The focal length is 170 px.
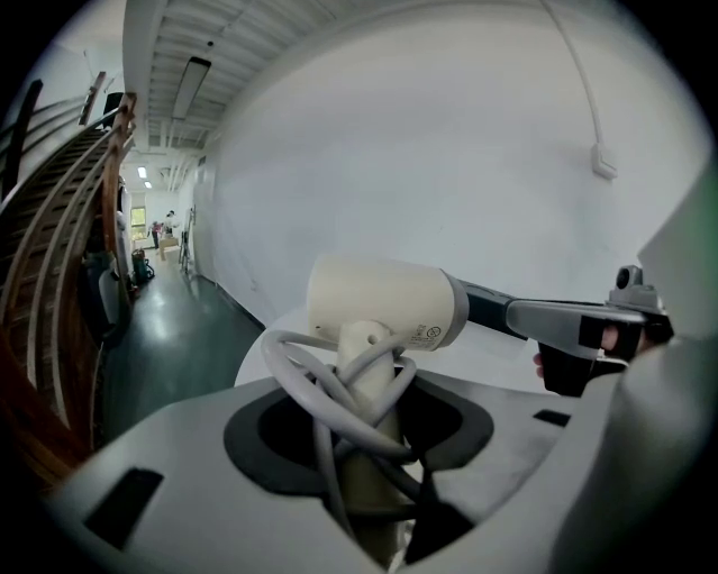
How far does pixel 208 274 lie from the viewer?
2.033 m

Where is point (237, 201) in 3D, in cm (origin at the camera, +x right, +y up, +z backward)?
(-105.1, 74.1, -119.5)

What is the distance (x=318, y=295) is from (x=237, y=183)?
173.1cm

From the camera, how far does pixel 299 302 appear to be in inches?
38.07

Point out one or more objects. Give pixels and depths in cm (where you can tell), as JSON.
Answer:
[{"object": "hair dryer", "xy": [389, 301], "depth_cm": 11.5}, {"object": "wooden staircase", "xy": [55, 257]}]

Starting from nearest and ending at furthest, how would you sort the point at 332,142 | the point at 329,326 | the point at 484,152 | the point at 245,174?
1. the point at 329,326
2. the point at 484,152
3. the point at 332,142
4. the point at 245,174

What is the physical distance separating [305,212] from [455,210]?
679 millimetres

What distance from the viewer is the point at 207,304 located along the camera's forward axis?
155.1 cm

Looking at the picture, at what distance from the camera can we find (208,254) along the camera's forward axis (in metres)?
1.881

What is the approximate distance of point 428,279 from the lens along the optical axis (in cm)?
12.2

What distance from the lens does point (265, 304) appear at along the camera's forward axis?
1.211 metres

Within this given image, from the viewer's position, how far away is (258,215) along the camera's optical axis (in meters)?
1.036

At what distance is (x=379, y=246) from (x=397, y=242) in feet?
0.239

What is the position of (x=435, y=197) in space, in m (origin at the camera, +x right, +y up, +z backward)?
(0.247, 0.291, -0.485)

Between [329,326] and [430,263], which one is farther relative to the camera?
[430,263]

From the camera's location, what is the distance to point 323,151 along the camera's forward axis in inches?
26.43

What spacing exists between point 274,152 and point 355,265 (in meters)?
1.241

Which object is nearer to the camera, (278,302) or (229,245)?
(278,302)
